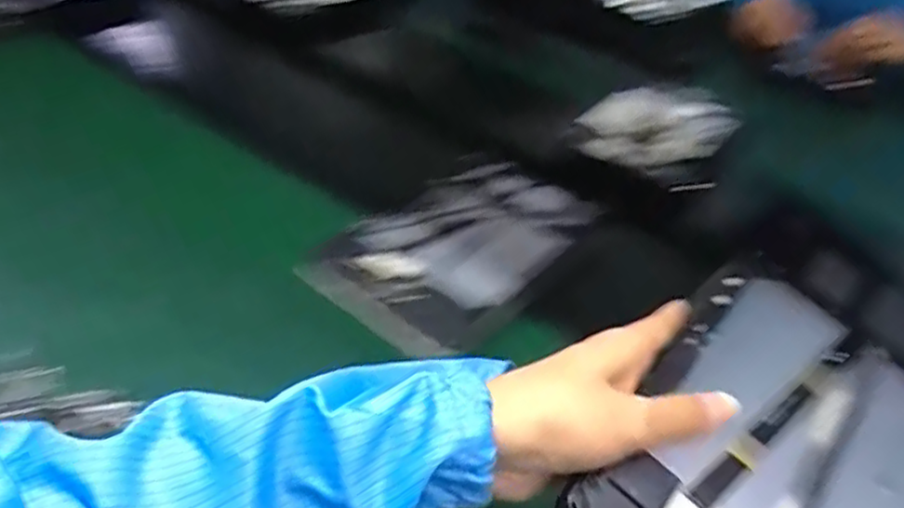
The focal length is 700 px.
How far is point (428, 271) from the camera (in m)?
0.62
